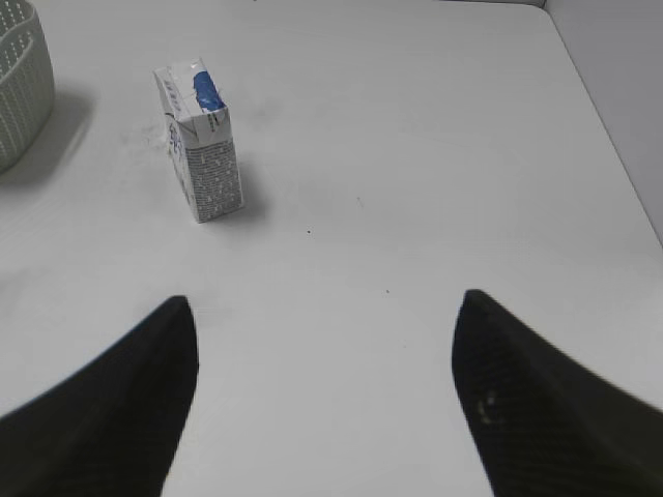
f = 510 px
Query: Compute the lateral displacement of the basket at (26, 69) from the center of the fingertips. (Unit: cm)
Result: 23.0 cm left.
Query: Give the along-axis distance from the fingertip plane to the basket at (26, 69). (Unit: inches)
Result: 12.7 in.
